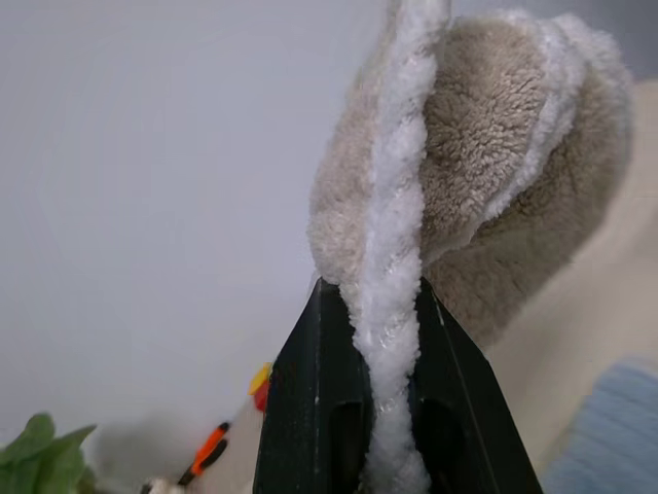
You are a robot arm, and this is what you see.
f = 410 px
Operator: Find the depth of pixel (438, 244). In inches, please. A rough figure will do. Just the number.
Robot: 3
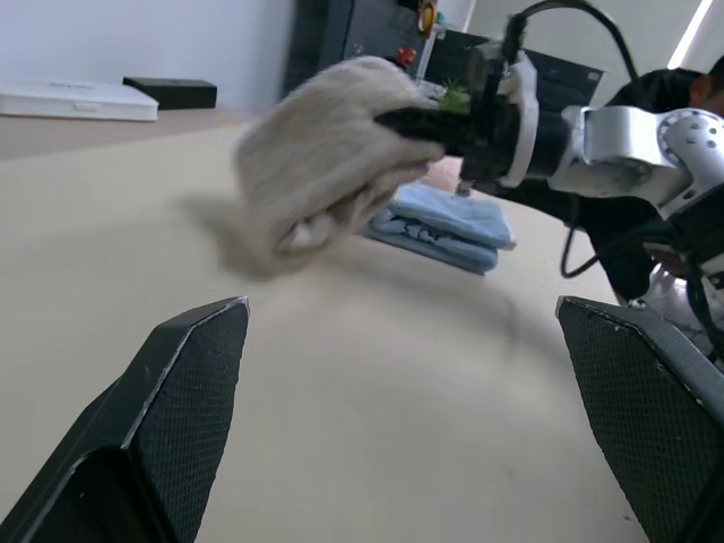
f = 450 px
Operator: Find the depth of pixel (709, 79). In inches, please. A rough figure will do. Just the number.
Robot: 36
